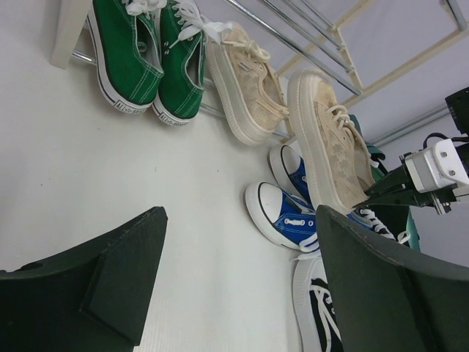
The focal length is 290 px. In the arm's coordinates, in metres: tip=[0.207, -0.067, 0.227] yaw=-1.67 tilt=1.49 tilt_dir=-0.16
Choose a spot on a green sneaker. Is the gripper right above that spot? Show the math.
Green sneaker: at (122, 31)
Spot straight below the gripper: (101, 287)
Gap right in the picture ≈ -0.078 m, ignoring height (the point only appears right of the landing spot because of the viewpoint)
Gap up in the picture ≈ 0.270 m
Picture right, in the arm's axes = (cos(yaw), sin(yaw)) = (cos(-1.67), sin(-1.67)) = (-0.099, -0.995)
Picture up, in the arm's axes = (-sin(yaw), cos(yaw)) = (0.995, -0.099)
Move = gap right × picture right + gap up × picture up = -0.078 × (-0.099, -0.995) + 0.270 × (0.995, -0.099) = (0.276, 0.051) m
Target = tip + move = (0.207, -0.067) + (0.276, 0.051) = (0.483, -0.016) m
Distance to move = √(0.276² + 0.051²) = 0.281 m
Lined up (within 0.02 m)? 0.281 ≥ 0.02, so no
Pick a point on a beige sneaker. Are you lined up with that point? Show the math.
Beige sneaker: at (246, 81)
Spot straight below the gripper: (101, 287)
Gap right in the picture ≈ 0.111 m
Gap up in the picture ≈ 0.322 m
Picture right, in the arm's axes = (cos(yaw), sin(yaw)) = (cos(-1.67), sin(-1.67)) = (-0.099, -0.995)
Picture up, in the arm's axes = (-sin(yaw), cos(yaw)) = (0.995, -0.099)
Move = gap right × picture right + gap up × picture up = 0.111 × (-0.099, -0.995) + 0.322 × (0.995, -0.099) = (0.309, -0.142) m
Target = tip + move = (0.207, -0.067) + (0.309, -0.142) = (0.516, -0.209) m
Distance to move = √(0.309² + (-0.142)²) = 0.340 m
Lined up (within 0.02 m)? 0.340 ≥ 0.02, so no
